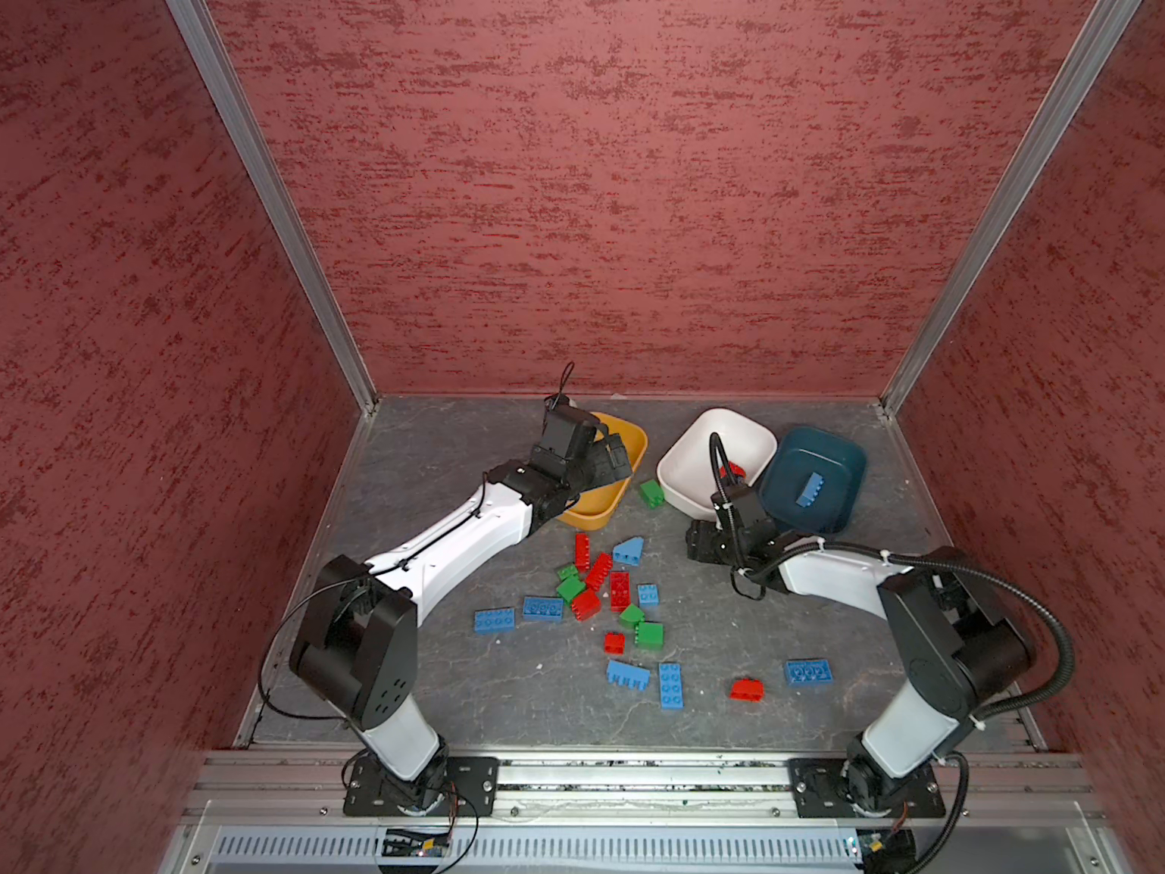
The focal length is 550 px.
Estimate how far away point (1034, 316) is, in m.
0.863
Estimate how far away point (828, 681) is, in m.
0.840
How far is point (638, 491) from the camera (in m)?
1.066
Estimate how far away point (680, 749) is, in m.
0.804
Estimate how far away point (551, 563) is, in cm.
98.3
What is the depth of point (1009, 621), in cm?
49.2
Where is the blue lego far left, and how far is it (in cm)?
(486, 620), 90.1 cm
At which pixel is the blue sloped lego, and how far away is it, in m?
(630, 552), 0.970 m
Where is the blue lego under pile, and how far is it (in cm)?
(537, 608), 91.2 cm
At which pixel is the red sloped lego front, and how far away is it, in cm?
(751, 690), 83.7 cm
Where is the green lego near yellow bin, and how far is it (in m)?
(651, 492), 1.051 m
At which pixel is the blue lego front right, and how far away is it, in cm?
(799, 672), 84.4 cm
